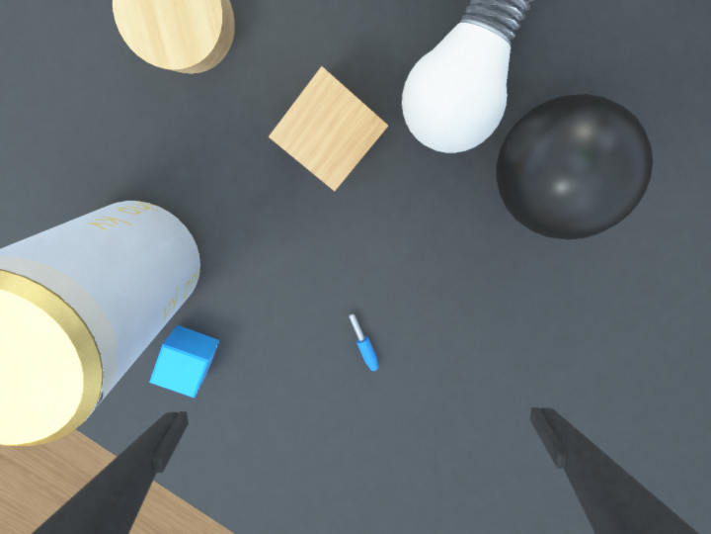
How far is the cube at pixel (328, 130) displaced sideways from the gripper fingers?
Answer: left 1.3 centimetres
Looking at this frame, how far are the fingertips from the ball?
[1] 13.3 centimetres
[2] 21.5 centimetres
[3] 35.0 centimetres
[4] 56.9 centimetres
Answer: 1
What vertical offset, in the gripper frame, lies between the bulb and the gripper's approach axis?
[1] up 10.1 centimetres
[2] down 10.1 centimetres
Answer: 1
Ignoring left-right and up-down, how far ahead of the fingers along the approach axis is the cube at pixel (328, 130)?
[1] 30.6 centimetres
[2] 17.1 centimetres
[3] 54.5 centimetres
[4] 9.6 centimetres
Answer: 4
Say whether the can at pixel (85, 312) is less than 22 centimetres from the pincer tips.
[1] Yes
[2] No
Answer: 1
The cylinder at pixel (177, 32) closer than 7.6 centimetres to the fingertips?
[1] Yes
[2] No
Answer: 2
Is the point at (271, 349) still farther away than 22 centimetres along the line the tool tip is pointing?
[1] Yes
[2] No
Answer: 2
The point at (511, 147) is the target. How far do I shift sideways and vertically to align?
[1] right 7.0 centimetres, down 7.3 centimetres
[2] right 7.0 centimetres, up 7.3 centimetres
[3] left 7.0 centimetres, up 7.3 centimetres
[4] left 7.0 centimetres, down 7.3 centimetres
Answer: 2
